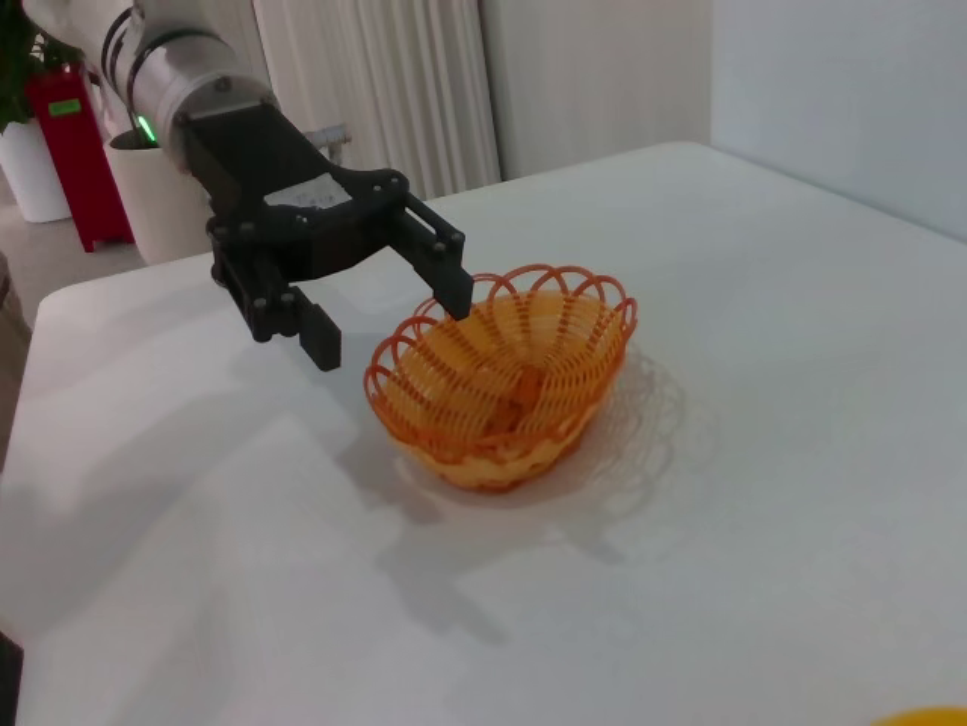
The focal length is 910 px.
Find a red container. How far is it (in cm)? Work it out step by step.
Location: (58, 97)
Edges: (50, 73), (102, 241)
Span in the image = sqrt((102 - 50)**2 + (241 - 73)**2) = 176 px
Real span ~ 49.9 cm
Distance = focal length * real span / span in the image = 910 * 49.9 / 176 = 258.0 cm
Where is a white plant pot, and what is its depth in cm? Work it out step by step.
Location: (24, 155)
Edges: (11, 123), (47, 221)
Span in the image = sqrt((47 - 11)**2 + (221 - 123)**2) = 104 px
Real span ~ 32.3 cm
Distance = focal length * real span / span in the image = 910 * 32.3 / 104 = 282.6 cm
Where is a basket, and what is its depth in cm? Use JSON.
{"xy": [488, 394], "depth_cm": 48.8}
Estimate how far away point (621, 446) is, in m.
0.45
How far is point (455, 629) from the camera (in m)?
0.35
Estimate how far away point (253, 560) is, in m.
0.41
